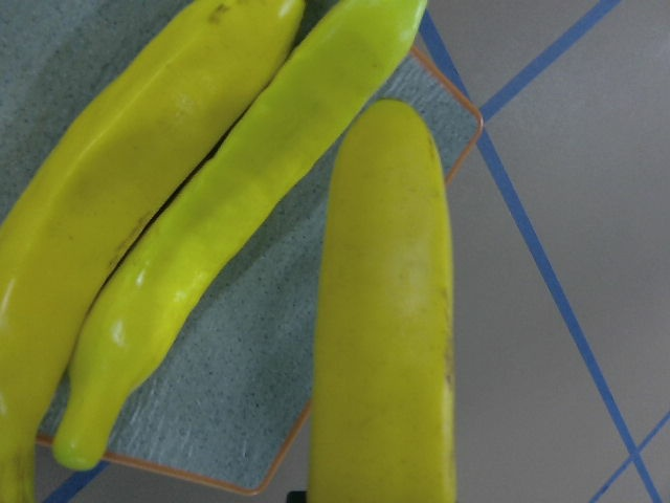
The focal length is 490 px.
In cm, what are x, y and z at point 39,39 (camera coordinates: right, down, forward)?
(-9.7, -7.0, 15.8)

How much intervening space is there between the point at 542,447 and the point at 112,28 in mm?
439

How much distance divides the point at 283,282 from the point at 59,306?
0.091 metres

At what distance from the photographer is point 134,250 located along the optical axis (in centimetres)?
17.5

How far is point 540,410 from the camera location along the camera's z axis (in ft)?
1.334

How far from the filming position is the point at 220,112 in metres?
0.174

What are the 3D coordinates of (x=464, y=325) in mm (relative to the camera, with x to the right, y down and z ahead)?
(92, 51, 344)

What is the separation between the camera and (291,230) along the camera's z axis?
21.6 cm

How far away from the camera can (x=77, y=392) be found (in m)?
0.167

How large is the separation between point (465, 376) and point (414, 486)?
246 millimetres

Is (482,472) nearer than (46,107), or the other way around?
(46,107)

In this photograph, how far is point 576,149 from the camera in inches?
13.42

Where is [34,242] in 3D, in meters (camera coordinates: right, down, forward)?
(-0.099, -0.004, 0.159)

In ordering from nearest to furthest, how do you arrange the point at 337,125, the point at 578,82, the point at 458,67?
the point at 337,125 → the point at 458,67 → the point at 578,82

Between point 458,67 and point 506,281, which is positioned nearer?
point 458,67

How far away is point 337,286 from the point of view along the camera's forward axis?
0.148 metres

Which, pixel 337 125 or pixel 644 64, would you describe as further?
pixel 644 64

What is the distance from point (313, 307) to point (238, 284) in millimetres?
38

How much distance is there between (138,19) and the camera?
0.171 meters

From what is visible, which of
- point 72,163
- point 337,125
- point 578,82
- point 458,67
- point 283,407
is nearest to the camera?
point 72,163

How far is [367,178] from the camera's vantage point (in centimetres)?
15.6

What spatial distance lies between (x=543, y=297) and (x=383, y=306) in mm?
272

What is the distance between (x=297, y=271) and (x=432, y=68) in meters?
0.107
